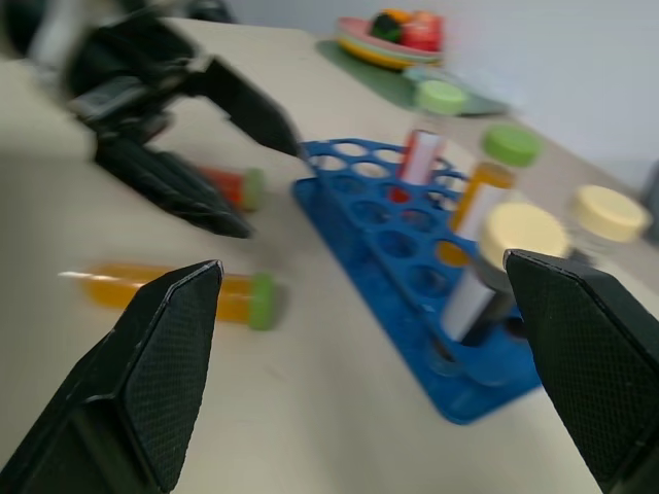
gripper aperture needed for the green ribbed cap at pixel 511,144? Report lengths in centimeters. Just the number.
3.3
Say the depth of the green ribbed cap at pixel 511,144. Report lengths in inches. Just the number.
9.5
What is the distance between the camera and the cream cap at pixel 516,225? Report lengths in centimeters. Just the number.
16.4
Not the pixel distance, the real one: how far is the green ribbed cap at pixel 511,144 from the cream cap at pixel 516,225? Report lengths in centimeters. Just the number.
9.9
